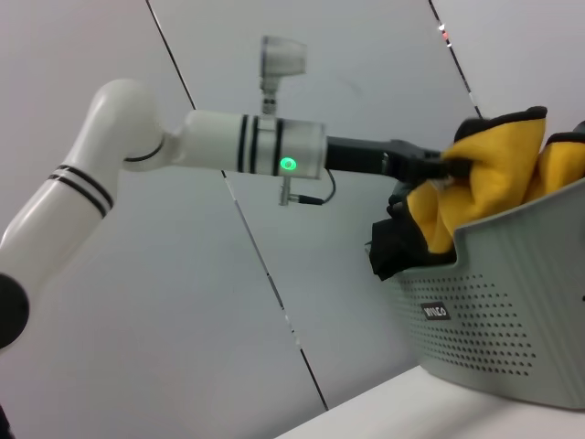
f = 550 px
So how far away from us is the spot at pixel column 218, row 63 in this picture? Measure in cm.
Answer:
80.9
Where in the image can you see the light grey perforated storage box?
Answer:
column 512, row 284
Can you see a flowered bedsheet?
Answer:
Nope
Where in the image can you see a yellow towel?
Answer:
column 498, row 175
Can you tell how far the spot at pixel column 42, row 211 is from the camera? Measure in cm.
Answer:
42.1
